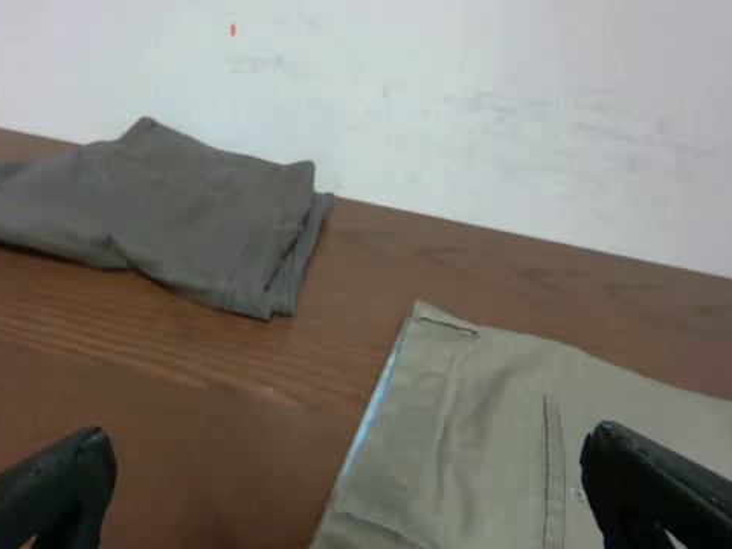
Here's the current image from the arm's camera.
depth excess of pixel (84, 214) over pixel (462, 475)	10 cm
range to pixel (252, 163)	53 cm
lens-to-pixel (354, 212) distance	58 cm
